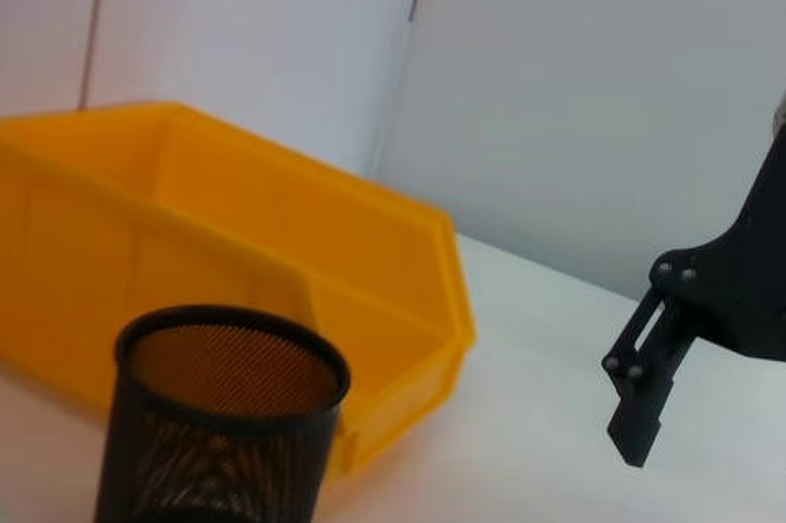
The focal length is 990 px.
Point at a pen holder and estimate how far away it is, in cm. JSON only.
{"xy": [229, 393], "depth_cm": 40.5}
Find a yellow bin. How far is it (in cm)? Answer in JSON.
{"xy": [134, 210], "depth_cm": 42.8}
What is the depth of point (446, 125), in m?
0.87
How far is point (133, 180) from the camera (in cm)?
55.1
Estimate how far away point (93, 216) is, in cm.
43.9
